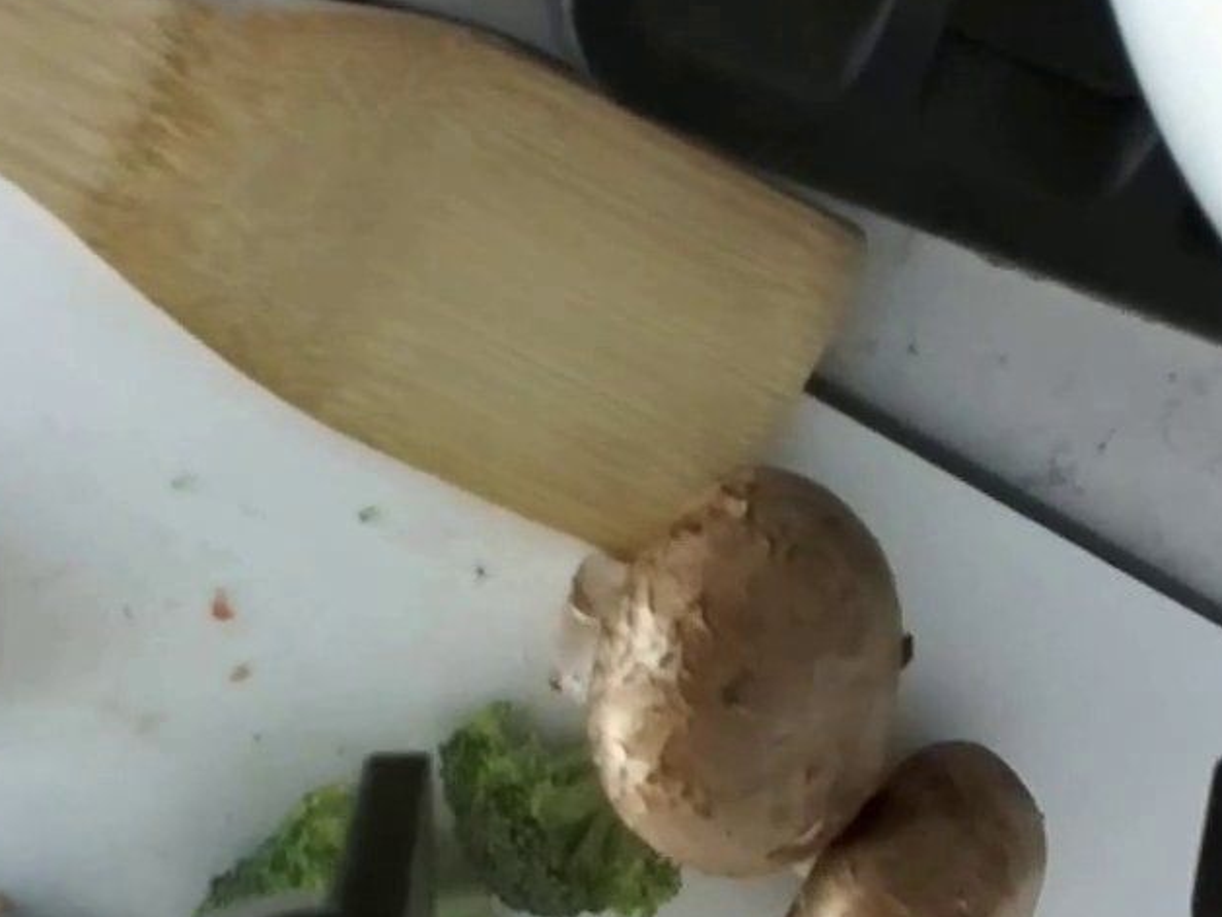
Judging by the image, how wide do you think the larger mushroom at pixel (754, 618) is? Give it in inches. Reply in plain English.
The breadth of the larger mushroom at pixel (754, 618) is about 1.7 inches.

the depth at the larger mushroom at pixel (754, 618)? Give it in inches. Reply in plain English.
The estimated depth of the larger mushroom at pixel (754, 618) from the camera is 7.4 inches.

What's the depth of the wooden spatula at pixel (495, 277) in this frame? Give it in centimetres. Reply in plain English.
The estimated depth of the wooden spatula at pixel (495, 277) from the camera is 19.9 centimetres.

